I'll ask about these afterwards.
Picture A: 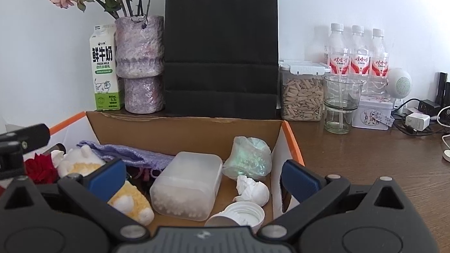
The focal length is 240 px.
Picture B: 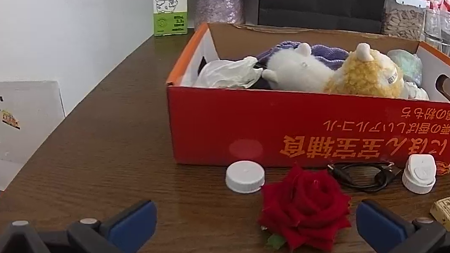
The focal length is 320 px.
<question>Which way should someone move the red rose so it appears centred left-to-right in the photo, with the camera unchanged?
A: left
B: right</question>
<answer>A</answer>
